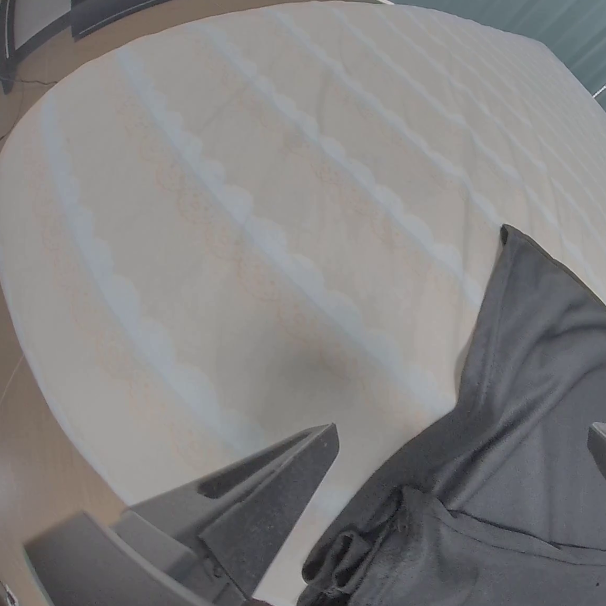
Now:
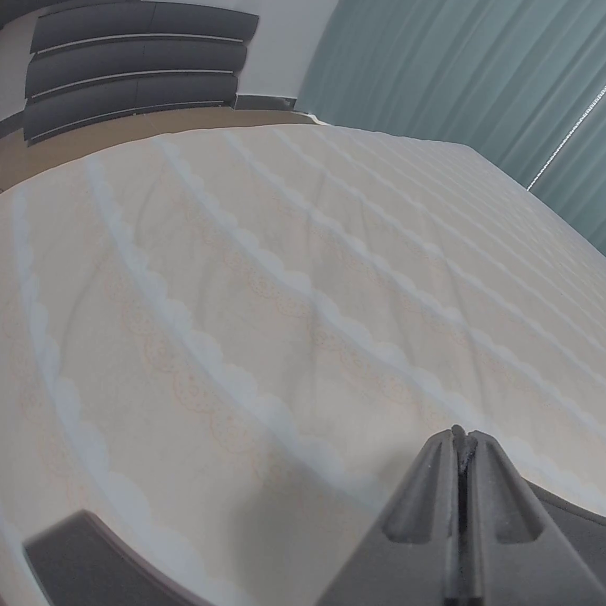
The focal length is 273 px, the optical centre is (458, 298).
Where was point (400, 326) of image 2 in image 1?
[514, 160]
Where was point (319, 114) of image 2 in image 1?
out of view
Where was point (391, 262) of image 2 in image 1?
[504, 123]
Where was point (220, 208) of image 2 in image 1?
[394, 63]
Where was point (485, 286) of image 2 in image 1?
[558, 156]
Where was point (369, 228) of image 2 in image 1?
[487, 98]
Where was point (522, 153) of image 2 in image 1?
[593, 60]
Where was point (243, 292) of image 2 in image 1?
[430, 117]
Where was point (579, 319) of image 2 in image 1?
out of view
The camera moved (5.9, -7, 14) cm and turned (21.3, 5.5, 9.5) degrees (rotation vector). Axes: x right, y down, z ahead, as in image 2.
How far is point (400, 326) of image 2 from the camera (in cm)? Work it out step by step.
Match in image 1: (514, 160)
Lens distortion: too large to triangulate
Estimated depth ≈ 20.0 cm
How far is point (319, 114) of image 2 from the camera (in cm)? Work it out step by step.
Match in image 1: out of view, so can't triangulate
Estimated depth ≈ 164.2 cm
